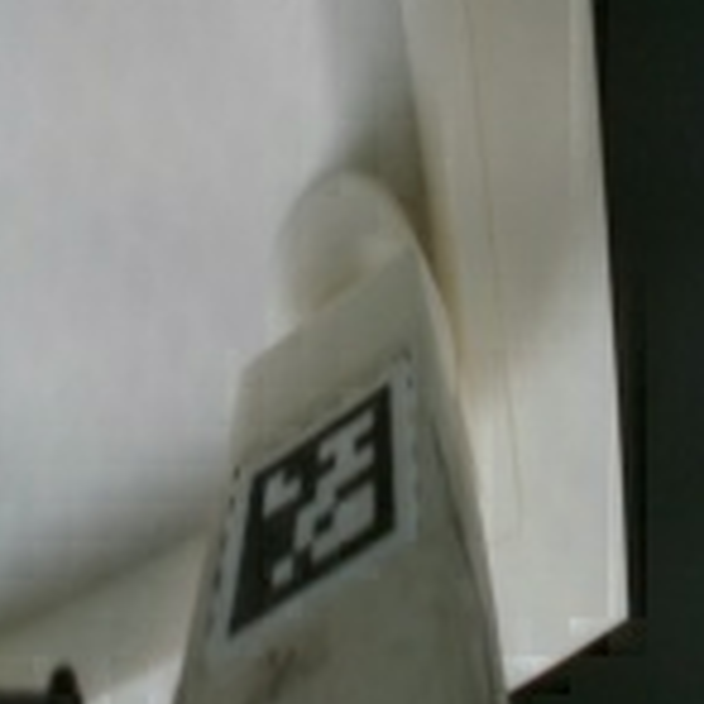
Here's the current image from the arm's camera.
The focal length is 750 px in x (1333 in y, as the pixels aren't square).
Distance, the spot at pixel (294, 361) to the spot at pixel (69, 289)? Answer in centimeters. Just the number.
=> 5.7
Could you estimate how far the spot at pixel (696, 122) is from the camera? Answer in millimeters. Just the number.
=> 164
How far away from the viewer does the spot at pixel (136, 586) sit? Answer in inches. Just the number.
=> 6.3
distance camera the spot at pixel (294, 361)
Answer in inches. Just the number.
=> 4.6
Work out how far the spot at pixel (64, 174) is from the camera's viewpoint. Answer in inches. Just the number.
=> 5.7
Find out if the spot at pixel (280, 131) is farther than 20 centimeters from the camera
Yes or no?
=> No
